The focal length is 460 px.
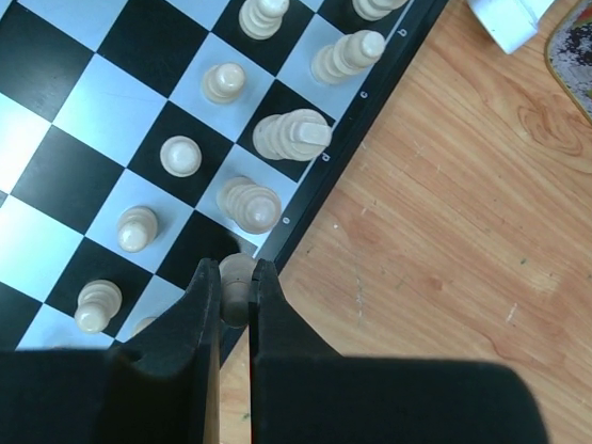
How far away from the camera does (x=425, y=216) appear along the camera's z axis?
23.5 centimetres

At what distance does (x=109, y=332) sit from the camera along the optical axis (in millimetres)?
184

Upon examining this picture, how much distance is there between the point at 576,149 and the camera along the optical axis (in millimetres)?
254

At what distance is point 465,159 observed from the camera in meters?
0.236

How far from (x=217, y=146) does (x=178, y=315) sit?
10.2 cm

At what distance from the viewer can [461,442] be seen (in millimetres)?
31

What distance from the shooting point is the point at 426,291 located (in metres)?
0.241

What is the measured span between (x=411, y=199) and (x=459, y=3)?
0.096 metres

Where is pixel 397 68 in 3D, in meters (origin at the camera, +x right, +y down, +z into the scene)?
(0.044, -0.066, 0.201)

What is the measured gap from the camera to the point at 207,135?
18.2 cm

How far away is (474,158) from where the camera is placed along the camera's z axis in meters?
0.237

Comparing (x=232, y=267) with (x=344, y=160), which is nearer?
(x=232, y=267)

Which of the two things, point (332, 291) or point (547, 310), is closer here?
point (332, 291)

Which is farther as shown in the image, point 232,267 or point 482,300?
point 482,300

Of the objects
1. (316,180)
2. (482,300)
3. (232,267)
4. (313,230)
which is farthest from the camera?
(482,300)

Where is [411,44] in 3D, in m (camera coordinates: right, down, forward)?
(0.050, -0.077, 0.201)

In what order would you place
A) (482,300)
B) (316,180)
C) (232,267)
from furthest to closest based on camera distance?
(482,300) → (316,180) → (232,267)

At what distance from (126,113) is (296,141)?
7.5 cm

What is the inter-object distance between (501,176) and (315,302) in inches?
4.58

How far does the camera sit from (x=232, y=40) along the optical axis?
18.0 centimetres

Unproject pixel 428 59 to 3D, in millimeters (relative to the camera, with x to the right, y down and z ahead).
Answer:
(63, -78, 222)

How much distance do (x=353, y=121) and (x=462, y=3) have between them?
0.085m

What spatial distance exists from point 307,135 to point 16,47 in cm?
11.4
